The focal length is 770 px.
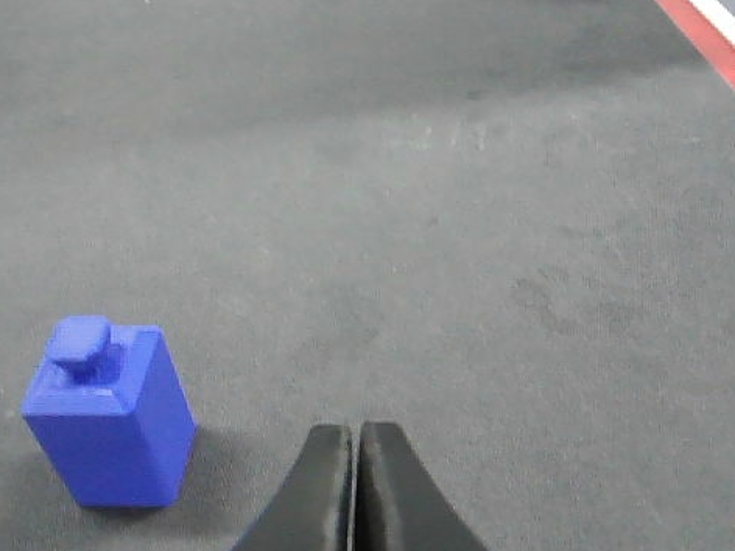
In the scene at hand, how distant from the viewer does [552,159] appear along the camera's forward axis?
514mm

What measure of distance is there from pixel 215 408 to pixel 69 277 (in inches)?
5.75

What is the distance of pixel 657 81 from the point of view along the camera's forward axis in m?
0.57

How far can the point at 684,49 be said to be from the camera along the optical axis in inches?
23.87

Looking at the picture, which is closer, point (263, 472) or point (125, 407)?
point (125, 407)

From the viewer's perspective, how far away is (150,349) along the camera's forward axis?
316mm

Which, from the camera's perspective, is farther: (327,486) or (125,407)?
(125,407)

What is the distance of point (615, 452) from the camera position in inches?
13.58

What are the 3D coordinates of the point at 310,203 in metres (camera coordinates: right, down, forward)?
(-0.036, -0.047, 0.497)

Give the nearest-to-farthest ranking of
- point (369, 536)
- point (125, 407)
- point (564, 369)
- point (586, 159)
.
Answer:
point (369, 536) < point (125, 407) < point (564, 369) < point (586, 159)

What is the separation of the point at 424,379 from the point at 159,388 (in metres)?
0.13

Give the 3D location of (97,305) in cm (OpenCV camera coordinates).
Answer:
(-15.4, 1.7, 43.9)

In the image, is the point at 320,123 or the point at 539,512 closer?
the point at 539,512

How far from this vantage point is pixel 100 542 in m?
0.33

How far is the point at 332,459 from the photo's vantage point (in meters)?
0.11

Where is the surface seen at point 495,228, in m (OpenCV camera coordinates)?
(0.078, -0.029, 0.466)

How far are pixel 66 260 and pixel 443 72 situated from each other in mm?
319

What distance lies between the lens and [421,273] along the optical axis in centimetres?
44.0

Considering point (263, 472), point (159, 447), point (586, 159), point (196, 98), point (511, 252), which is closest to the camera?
point (159, 447)

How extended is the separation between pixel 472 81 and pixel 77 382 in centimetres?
40.3

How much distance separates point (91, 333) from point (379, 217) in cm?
22.4

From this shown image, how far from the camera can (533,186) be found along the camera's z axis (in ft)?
1.62

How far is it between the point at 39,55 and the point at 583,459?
0.58 metres
